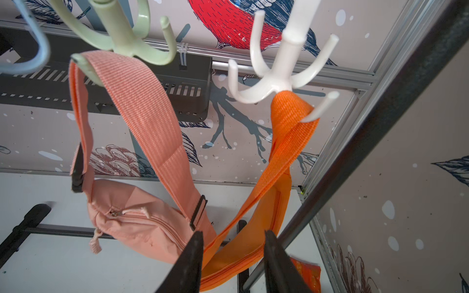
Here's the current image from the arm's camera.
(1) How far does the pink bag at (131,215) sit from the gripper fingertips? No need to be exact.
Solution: approx. 0.26 metres
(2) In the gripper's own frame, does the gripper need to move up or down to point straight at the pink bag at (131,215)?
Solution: down
